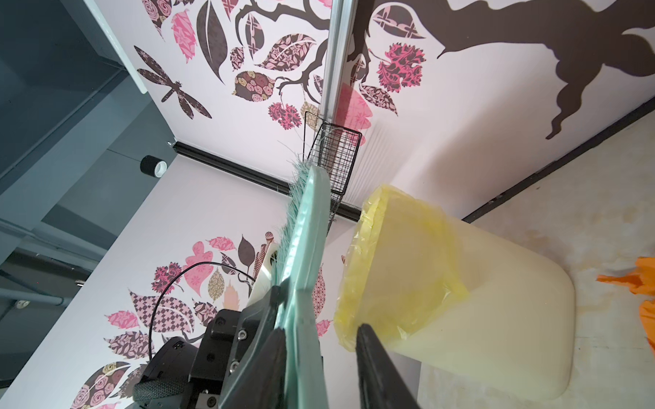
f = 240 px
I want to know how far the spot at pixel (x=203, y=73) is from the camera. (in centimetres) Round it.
Roughly 56 centimetres from the viewpoint.
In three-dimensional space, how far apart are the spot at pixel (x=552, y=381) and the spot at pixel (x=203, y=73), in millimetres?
About 787 millimetres apart.
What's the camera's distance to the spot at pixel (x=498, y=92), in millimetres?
408 millimetres from the camera.
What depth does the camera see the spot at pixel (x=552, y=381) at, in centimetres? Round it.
About 31 centimetres.
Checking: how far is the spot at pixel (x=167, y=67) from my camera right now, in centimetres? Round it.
About 58 centimetres from the camera.
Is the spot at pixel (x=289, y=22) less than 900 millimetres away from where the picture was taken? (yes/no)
Yes
